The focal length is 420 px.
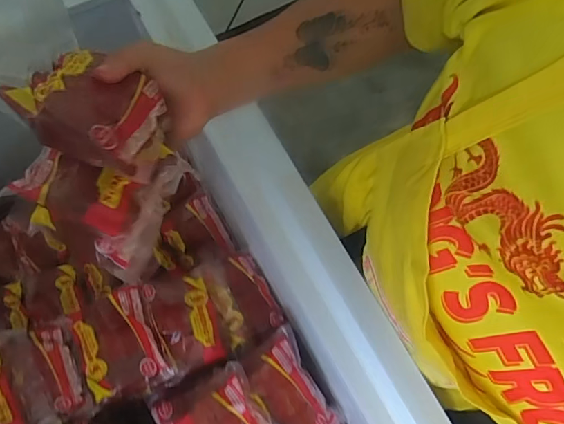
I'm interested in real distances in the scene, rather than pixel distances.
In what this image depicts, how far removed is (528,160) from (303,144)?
1.489 meters

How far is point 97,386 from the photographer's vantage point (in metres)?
0.471

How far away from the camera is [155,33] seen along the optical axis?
649 mm

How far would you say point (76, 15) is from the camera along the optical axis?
0.647 metres

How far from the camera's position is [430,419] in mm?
473

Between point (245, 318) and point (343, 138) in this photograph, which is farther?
point (343, 138)

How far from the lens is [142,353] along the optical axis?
492mm

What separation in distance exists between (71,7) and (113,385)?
1.805 feet

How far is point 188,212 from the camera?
69.7 cm

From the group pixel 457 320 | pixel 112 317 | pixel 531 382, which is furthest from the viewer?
pixel 112 317

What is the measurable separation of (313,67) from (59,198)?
258mm

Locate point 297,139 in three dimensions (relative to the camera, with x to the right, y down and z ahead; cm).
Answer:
(4.6, -26.1, 167.4)

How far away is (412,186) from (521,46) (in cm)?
8.4

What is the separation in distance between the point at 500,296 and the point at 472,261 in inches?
0.91

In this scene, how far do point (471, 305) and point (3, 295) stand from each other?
2.284ft

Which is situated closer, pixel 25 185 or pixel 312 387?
pixel 25 185

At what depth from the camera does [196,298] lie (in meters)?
0.543

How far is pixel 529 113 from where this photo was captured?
8.63 inches

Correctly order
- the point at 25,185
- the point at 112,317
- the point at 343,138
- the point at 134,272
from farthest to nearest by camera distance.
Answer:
1. the point at 343,138
2. the point at 112,317
3. the point at 134,272
4. the point at 25,185

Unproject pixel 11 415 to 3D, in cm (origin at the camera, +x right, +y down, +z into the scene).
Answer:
(-32.8, 24.5, 44.2)

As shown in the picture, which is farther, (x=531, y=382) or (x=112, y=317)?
(x=112, y=317)

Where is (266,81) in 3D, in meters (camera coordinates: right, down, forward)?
(-0.018, -0.118, 0.417)

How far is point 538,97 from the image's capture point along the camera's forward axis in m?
0.216
